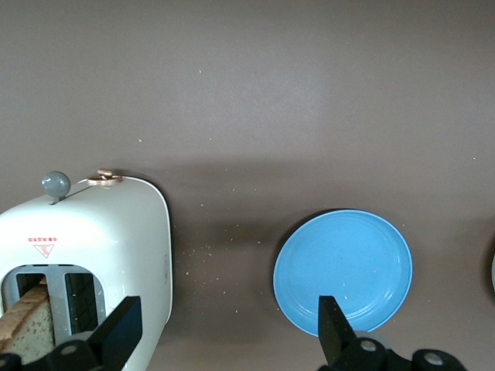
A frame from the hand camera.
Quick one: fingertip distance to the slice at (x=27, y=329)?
Distance from the fingertips to the slice at (x=27, y=329): 7.8 inches.
